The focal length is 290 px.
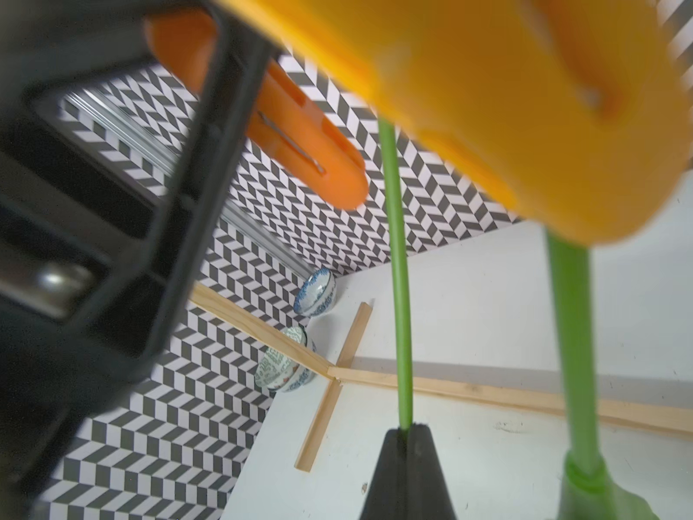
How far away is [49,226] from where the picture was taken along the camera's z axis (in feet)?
0.21

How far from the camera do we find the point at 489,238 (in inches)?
16.89

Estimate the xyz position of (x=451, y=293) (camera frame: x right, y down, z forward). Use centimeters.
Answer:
(16.3, 4.8, 42.2)

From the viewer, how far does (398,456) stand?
74 mm

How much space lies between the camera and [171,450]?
563 mm

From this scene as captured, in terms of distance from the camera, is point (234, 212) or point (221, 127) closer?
point (221, 127)

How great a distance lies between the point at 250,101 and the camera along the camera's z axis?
0.237ft

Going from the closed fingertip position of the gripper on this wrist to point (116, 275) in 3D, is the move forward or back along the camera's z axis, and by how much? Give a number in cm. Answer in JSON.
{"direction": "back", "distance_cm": 2.4}

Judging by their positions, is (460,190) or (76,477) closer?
(460,190)

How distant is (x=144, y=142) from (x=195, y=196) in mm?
683

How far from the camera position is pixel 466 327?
0.37 m

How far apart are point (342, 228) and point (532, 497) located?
49.6 cm

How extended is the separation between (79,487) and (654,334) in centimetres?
76.9

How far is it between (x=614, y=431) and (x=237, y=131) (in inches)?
12.83

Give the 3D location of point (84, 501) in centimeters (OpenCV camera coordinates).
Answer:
(-39.0, 34.1, 48.8)

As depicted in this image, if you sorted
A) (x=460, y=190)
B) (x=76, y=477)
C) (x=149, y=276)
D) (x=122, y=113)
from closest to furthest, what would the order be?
(x=149, y=276) < (x=460, y=190) < (x=76, y=477) < (x=122, y=113)

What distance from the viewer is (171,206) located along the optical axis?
69 mm

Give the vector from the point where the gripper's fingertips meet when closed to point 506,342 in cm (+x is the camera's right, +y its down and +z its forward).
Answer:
(17.2, 3.7, 22.8)

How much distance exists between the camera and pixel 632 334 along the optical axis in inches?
9.16

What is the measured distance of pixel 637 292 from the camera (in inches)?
9.71

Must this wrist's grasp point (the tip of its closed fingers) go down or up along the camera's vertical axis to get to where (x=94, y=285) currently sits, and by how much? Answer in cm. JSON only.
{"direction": "up", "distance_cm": 4.9}

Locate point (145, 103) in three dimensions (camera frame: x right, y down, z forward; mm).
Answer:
(-343, -253, 573)

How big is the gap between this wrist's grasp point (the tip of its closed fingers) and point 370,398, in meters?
0.35

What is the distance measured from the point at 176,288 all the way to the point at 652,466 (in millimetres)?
322

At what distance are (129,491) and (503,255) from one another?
2.275 ft

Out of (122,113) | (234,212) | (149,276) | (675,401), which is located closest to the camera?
(149,276)

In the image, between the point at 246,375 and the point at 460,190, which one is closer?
the point at 460,190
